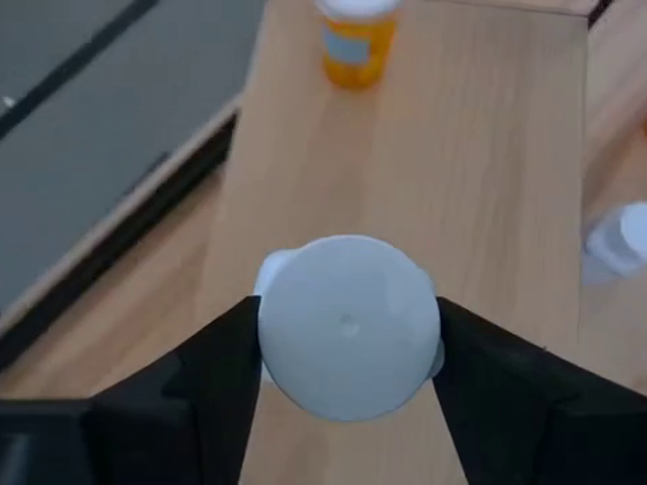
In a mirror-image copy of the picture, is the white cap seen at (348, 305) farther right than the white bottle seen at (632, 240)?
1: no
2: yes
2
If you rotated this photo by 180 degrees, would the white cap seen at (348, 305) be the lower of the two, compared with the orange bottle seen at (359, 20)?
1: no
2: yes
1
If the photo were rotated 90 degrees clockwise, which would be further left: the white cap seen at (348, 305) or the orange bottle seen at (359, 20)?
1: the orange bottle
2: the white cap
2
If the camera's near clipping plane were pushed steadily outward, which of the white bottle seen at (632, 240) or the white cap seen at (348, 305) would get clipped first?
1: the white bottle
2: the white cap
2
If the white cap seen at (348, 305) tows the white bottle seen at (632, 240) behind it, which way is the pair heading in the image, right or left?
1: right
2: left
2
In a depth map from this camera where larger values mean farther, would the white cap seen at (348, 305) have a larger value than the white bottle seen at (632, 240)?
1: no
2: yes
1
